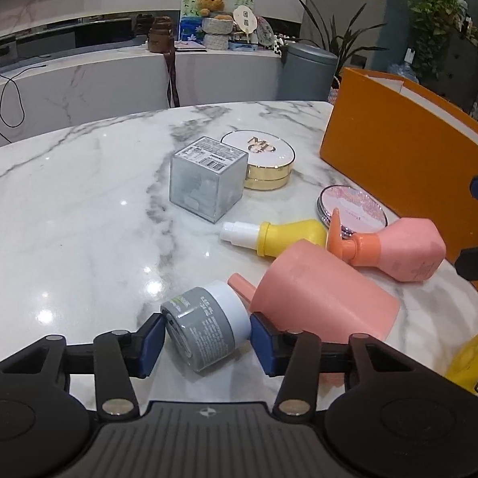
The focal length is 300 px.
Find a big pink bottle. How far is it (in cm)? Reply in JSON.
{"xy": [323, 297], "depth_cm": 13.8}
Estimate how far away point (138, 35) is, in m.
1.204
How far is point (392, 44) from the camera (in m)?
1.588
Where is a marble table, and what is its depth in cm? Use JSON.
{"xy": [25, 220], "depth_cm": 22.7}
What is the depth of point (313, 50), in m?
1.072
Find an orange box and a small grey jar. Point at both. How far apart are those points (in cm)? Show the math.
Orange box: at (407, 172), depth ≈ 24.3 cm
Small grey jar: at (206, 325), depth ≈ 13.4 cm
Gap in the image plane ≈ 22.6 cm
Depth gap = 24.3 − 13.4 = 10.9 cm
Distance = √(gap in the image plane² + depth gap²) = √(22.6² + 10.9²) = 25.1 cm
